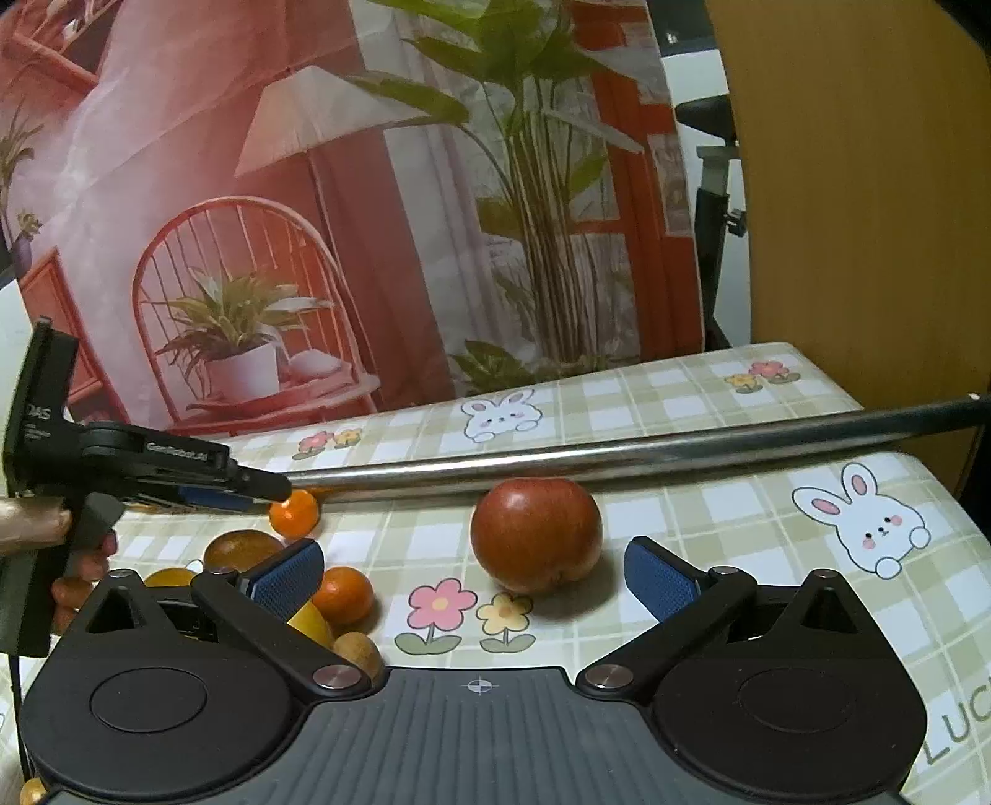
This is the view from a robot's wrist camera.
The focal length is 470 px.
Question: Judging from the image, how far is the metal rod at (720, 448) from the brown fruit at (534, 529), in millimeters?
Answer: Approx. 150 mm.

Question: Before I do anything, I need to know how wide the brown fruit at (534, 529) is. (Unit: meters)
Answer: Approx. 0.069 m.

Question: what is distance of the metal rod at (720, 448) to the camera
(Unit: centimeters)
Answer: Approx. 28.0 cm.

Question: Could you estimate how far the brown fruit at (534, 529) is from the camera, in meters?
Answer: Approx. 0.225 m.

